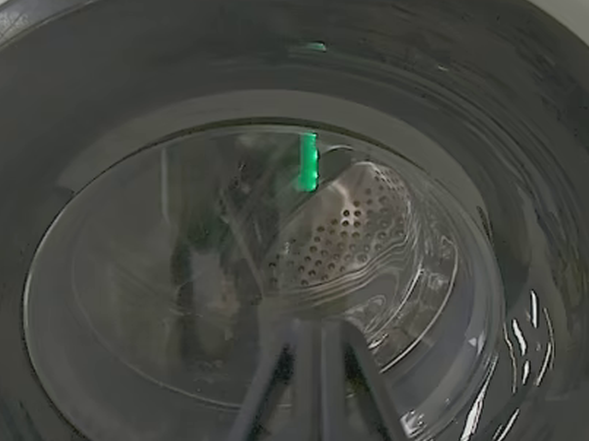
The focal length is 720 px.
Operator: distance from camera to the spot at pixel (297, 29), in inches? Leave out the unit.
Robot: 12.1
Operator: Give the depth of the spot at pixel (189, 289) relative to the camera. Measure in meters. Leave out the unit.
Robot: 0.470
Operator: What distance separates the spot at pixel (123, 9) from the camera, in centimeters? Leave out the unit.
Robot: 29.3
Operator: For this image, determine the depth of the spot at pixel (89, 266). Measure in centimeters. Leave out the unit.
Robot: 42.8
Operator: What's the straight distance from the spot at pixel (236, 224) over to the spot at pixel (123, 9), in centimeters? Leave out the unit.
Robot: 18.4
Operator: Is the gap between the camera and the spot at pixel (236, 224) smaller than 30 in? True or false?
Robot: true
